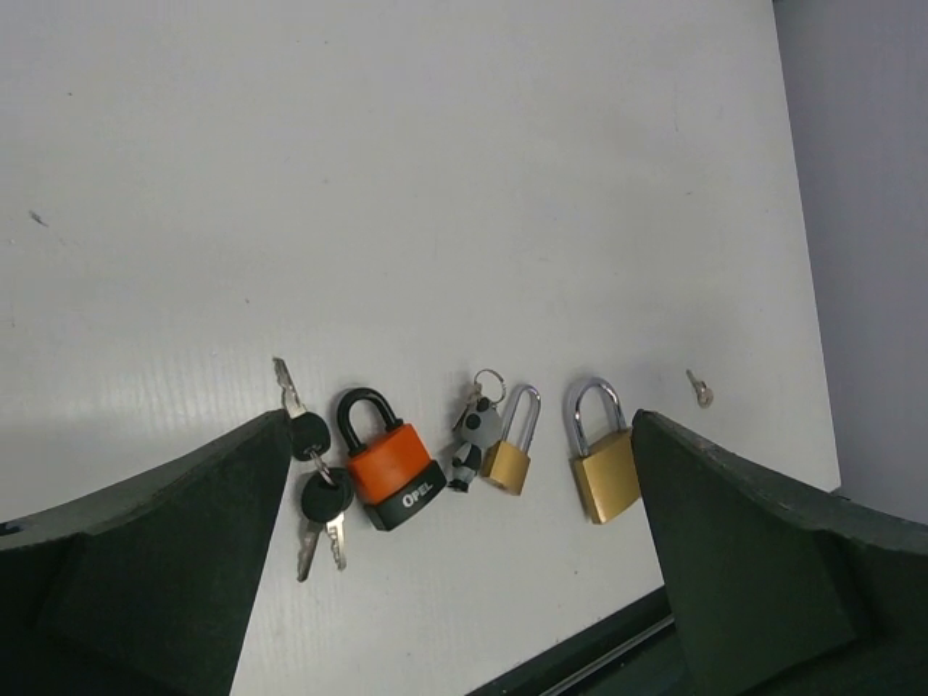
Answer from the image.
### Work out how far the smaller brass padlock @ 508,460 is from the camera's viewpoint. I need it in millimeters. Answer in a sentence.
The depth of the smaller brass padlock @ 508,460 is 357 mm.

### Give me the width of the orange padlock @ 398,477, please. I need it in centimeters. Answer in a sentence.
The orange padlock @ 398,477 is approximately 4.0 cm in width.

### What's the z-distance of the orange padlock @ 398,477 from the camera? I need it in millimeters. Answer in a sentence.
The orange padlock @ 398,477 has a depth from the camera of 294 mm.

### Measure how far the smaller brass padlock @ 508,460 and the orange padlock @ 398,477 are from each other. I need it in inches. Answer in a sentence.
The direct distance between the smaller brass padlock @ 508,460 and the orange padlock @ 398,477 works out to 3.5 in.

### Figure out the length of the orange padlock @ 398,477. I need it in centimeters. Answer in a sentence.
A ruler laid along the orange padlock @ 398,477 would read about 7.0 cm.

